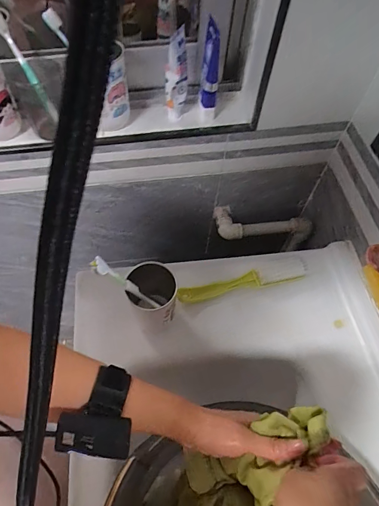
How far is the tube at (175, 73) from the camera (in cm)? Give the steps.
Edge pixels: (176, 30), (176, 121)
Physical size ~ 15.0 cm
Apparent size = 121 - 30 = 91 px
Focal length ~ 330 px
Distance from the camera = focal length * physical size / apparent size = 330 * 15.0 / 91 = 54.4 cm
